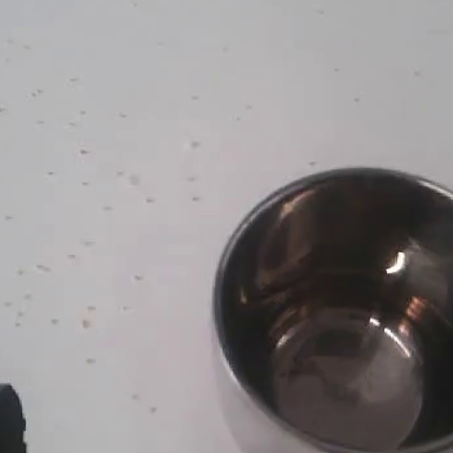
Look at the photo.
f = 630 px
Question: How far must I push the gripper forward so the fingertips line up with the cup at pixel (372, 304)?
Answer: About 8.9 centimeters along the axis.

